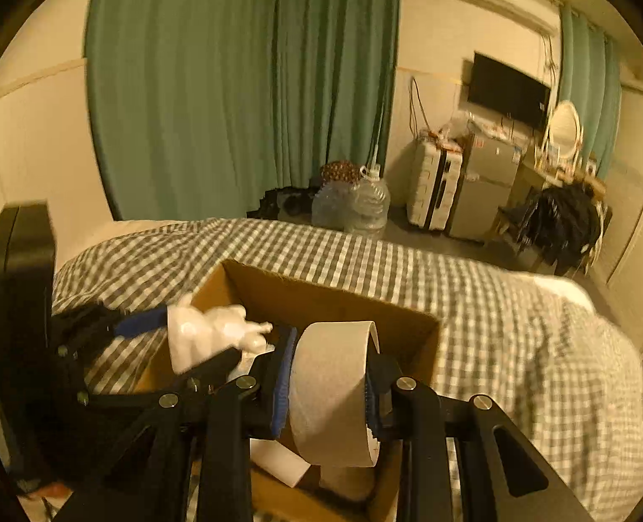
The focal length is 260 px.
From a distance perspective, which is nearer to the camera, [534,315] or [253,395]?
[253,395]

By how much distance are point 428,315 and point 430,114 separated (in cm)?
192.2

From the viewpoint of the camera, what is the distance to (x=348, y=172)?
1.981 meters

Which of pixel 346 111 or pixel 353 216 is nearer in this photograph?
pixel 353 216

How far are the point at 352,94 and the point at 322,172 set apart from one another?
69.7cm

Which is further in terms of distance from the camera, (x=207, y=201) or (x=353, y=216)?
(x=353, y=216)

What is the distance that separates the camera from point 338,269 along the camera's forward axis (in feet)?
1.250

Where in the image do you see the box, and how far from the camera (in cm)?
(325, 295), 22.7 cm

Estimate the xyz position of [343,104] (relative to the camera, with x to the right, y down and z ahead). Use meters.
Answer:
(0.169, -1.235, 1.769)

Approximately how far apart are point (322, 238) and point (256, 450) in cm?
33.9

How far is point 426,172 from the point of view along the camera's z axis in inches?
57.80

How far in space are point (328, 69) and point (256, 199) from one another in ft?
3.838

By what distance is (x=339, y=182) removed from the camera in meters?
1.901

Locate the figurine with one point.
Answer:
(208, 333)

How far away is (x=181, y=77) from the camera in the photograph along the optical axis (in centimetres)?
77.6

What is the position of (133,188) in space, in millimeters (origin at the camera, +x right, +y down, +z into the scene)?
(-685, -269, 735)

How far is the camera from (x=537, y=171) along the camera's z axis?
1288 mm

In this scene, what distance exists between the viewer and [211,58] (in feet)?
2.951

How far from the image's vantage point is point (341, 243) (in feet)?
1.414
